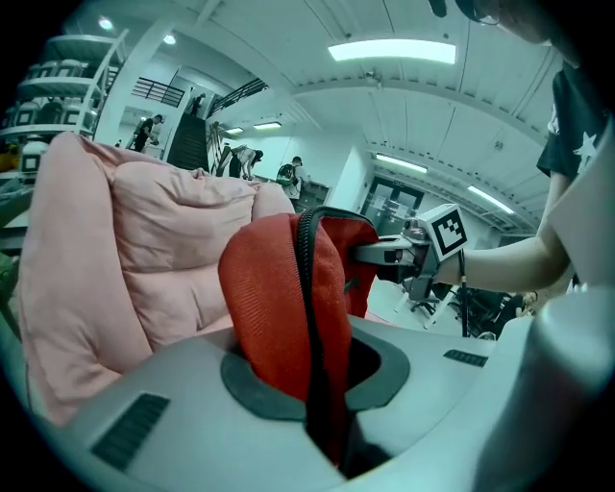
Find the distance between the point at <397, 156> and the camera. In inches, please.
114.2 in.
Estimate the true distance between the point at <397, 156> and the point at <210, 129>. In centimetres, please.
633.0 cm.
